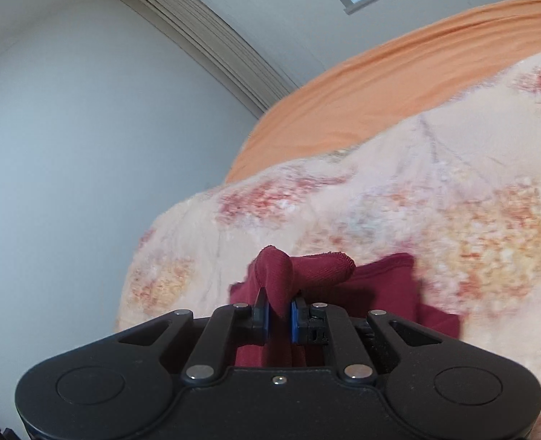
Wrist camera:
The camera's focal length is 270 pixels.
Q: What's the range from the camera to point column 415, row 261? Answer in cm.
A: 21 cm
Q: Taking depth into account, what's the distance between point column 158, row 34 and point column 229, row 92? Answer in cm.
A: 93 cm
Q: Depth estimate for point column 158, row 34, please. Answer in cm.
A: 188 cm
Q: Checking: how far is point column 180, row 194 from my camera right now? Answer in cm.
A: 180 cm
